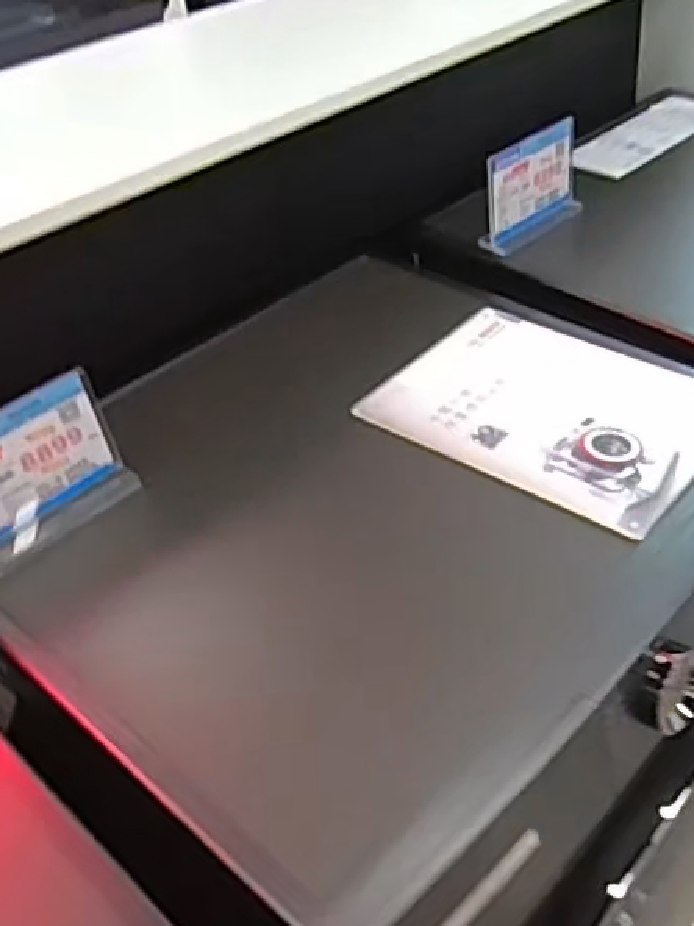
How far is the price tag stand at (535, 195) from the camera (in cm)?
107.1
